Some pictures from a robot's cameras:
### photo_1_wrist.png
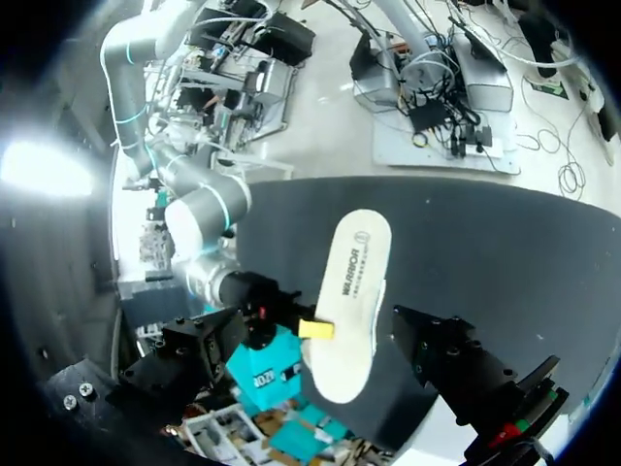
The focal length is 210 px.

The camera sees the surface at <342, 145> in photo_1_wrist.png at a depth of one hundred twenty-six centimetres.
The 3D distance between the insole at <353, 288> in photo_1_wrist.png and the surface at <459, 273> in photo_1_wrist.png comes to eighteen centimetres.
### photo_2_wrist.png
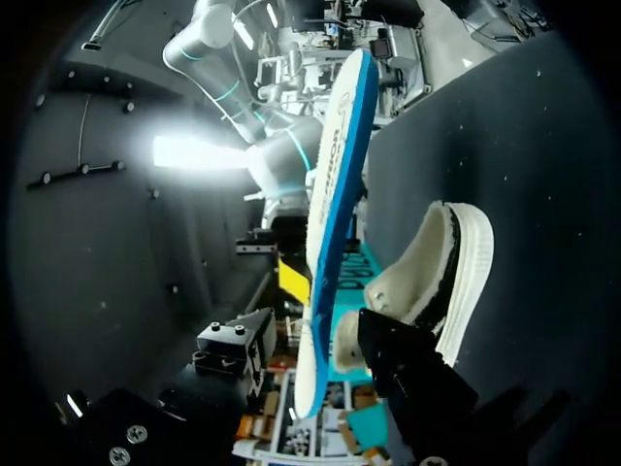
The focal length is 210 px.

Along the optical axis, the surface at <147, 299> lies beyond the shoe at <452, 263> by one hundred eighty-two centimetres.
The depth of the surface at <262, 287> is four hundred seventy centimetres.
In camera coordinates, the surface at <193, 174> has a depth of two hundred eighty-six centimetres.
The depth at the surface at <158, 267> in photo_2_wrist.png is two hundred twenty-four centimetres.
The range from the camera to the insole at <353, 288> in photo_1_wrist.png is twenty-one centimetres.
